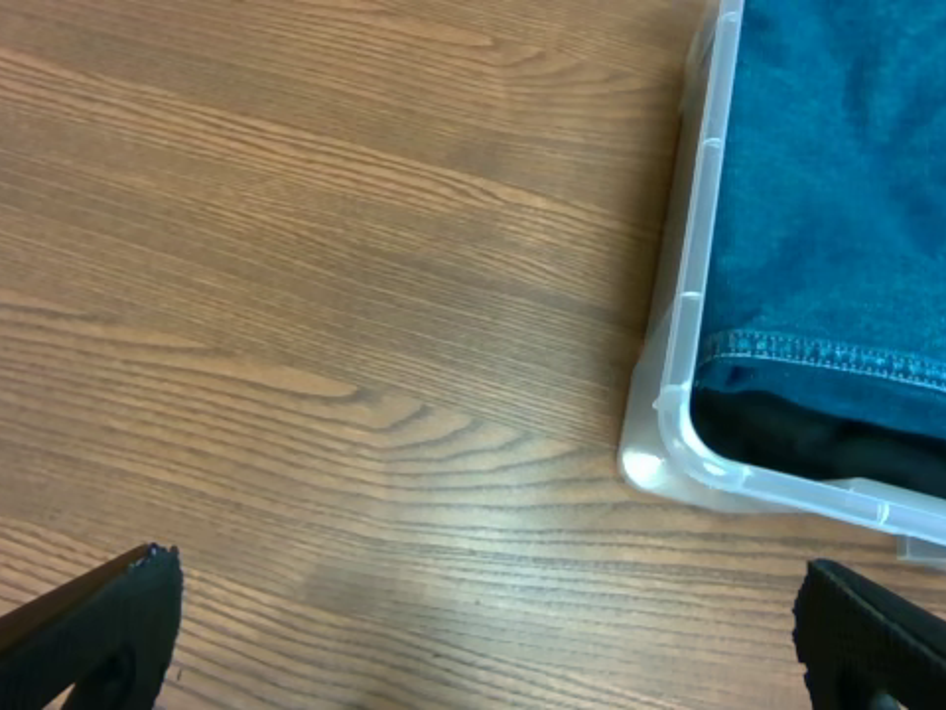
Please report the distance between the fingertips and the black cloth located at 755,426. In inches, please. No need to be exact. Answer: 10 inches.
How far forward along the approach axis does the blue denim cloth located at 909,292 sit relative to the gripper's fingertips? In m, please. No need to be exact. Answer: That'd be 0.20 meters.
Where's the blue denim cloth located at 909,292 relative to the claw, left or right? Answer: Going by the photo, right.
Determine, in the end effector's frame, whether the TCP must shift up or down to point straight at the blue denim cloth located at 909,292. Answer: Shift down.
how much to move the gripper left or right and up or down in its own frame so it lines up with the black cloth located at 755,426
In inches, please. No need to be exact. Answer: Move 5 inches to the right and 4 inches down.
